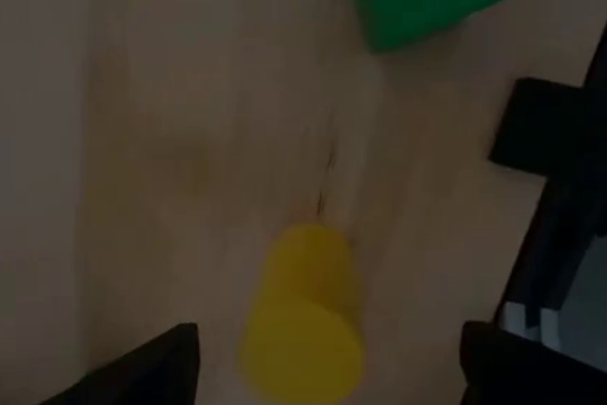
If the picture were rotated 270 degrees clockwise, would the green block at column 400, row 22 appear above or below the yellow block at column 303, row 353?
Answer:
above
To pan the camera from the green block at column 400, row 22 toward the yellow block at column 303, row 353, which way should it not turn, left or right?
Answer:
right
If you convert top-origin pixel y to y-up coordinates using y' = height - y, which has the larger y', the green block at column 400, row 22 or the yellow block at column 303, row 353?
Answer:
the green block
